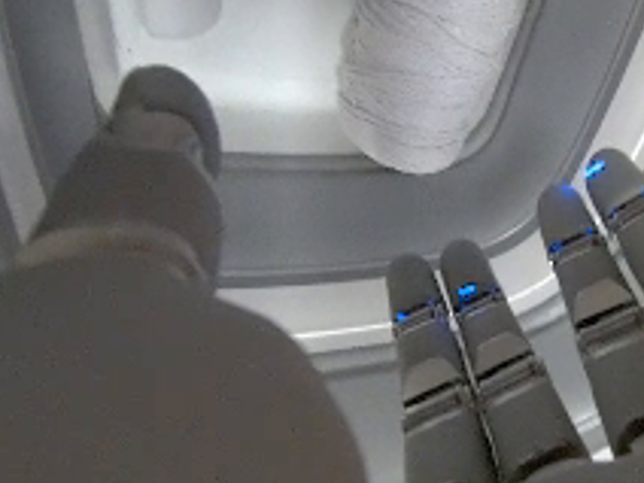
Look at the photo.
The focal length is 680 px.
the surface at (359,150) → the surface at (451,177) length: 0.04 m
the surface at (350,277) → the surface at (311,323) length: 0.02 m
the surface at (554,71) → the surface at (460,113) length: 0.04 m
viewer distance to the surface at (311,323): 0.25 m
the surface at (451,177) depth estimate: 0.28 m
lens-to-surface at (350,277) distance: 0.26 m
farther-by the surface at (359,150) vs the surface at (554,71): 0.04 m
